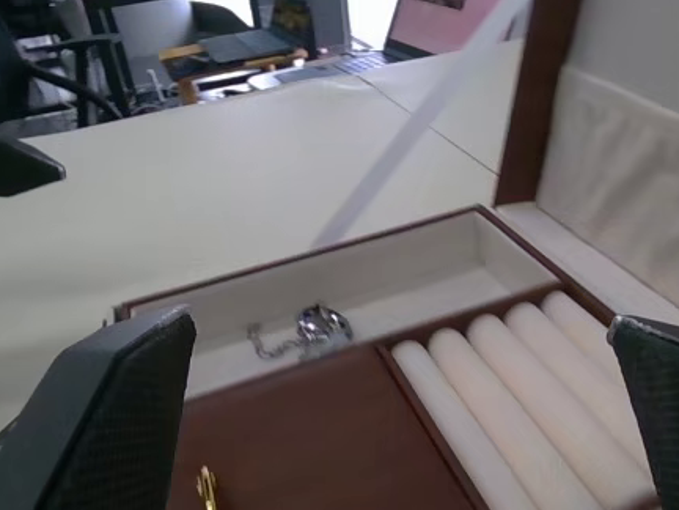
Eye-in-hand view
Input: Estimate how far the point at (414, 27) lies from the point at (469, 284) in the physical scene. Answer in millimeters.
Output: Just about 1001 millimeters.
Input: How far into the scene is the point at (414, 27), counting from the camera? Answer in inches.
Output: The camera is 45.8 inches from the point at (414, 27).
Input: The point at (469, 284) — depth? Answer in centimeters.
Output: 26.8 centimeters from the camera.
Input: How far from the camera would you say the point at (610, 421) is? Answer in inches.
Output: About 6.0 inches.
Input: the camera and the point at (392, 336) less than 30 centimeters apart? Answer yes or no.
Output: yes
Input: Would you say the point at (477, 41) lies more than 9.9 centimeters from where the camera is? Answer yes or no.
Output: yes
